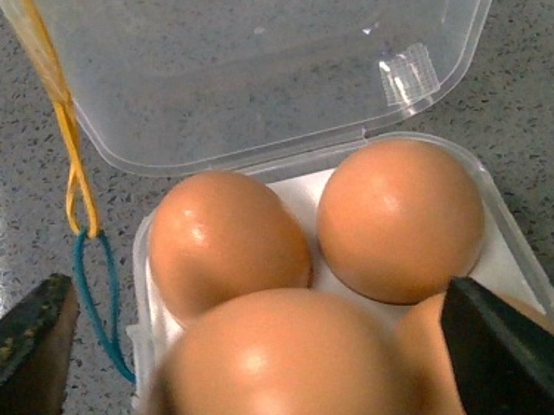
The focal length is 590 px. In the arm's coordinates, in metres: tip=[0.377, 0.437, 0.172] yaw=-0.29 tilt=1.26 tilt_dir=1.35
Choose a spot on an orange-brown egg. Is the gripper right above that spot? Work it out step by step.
Orange-brown egg: pixel (284, 405)
Where the gripper would land: (251, 304)
Offset right in the picture ~ 0.004 m
Offset up in the picture ~ -0.018 m
Picture right, in the arm's axes = (cos(yaw), sin(yaw)) = (cos(-0.29), sin(-0.29)) = (0.958, -0.286)
Picture up, in the arm's axes = (-sin(yaw), cos(yaw)) = (0.286, 0.958)
Move = offset right * picture right + offset up * picture up = 0.004 * (0.958, -0.286) + (-0.018) * (0.286, 0.958) = (-0.001, -0.018) m
Target = tip + move = (0.377, 0.437) + (-0.001, -0.018) = (0.376, 0.419) m
Length of the move = sqrt((-0.001)**2 + (-0.018)**2) = 0.018 m
Lined up (within 0.02 m)? 0.018 < 0.02, so yes
